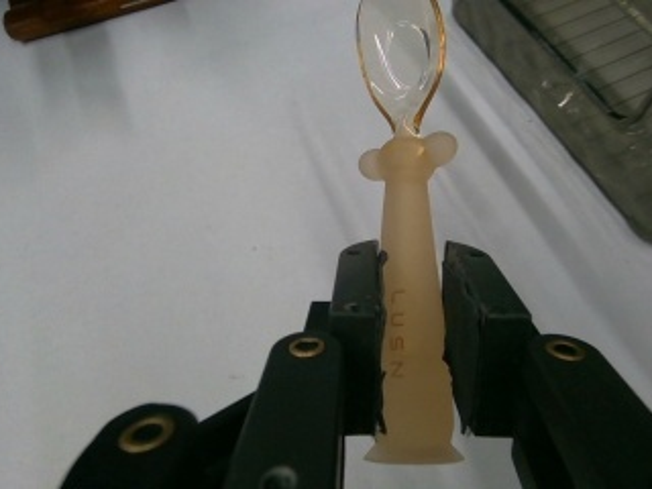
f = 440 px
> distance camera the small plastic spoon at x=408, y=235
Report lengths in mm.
approx. 90 millimetres
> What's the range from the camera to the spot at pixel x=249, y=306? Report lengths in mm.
approx. 164 millimetres
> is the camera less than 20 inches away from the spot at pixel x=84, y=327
yes
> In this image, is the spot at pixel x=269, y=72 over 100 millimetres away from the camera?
yes
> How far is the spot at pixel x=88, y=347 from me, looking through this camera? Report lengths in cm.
approx. 16.9 centimetres
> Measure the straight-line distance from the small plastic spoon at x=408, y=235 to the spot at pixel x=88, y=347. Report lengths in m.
approx. 0.135 metres
